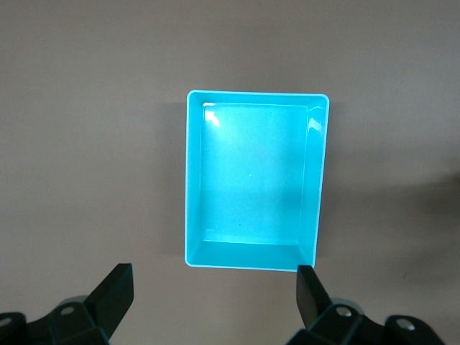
TCP approach offset of the blue container at (256, 145) ... 17 in
jaw alignment to the blue container at (256, 145) ... 2 in right and 3 in up
